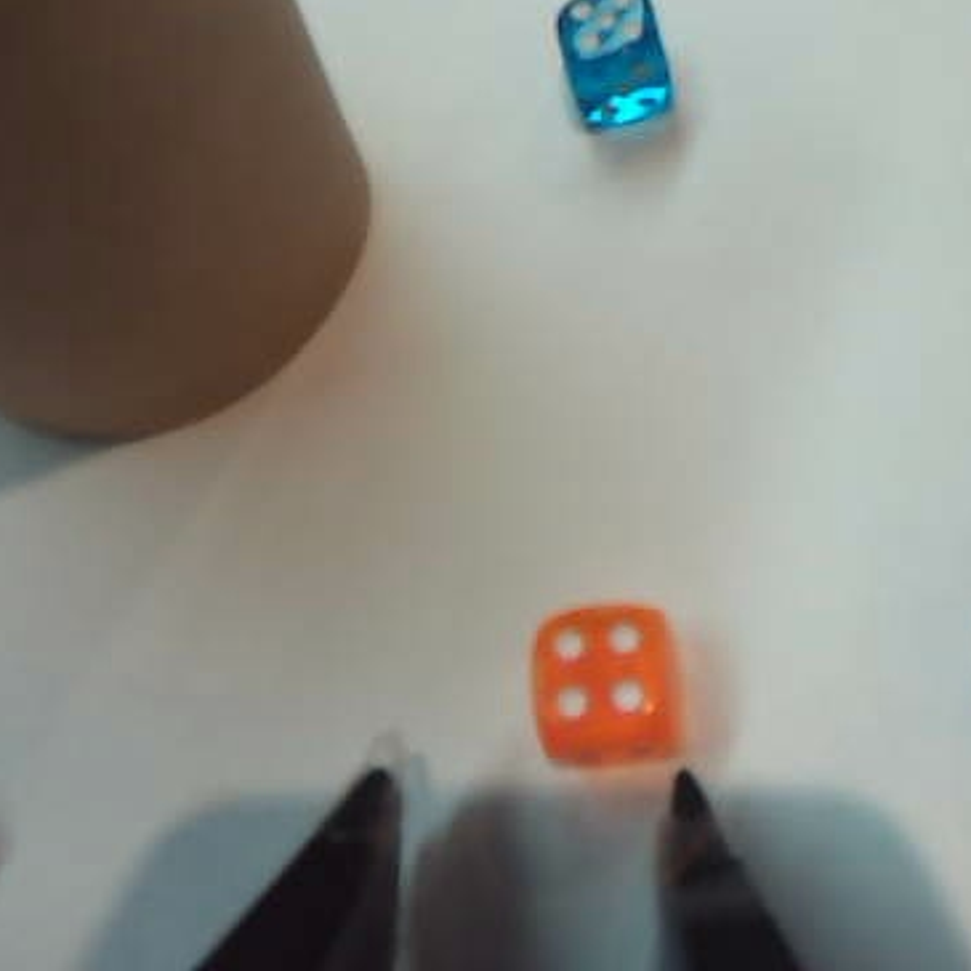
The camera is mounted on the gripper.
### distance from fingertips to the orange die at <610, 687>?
0.5 in

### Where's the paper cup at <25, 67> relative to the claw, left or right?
left

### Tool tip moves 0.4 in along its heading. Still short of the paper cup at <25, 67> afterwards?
yes

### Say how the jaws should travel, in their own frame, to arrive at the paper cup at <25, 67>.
1.4 in to the left, then 2.1 in up, then 0.8 in forward

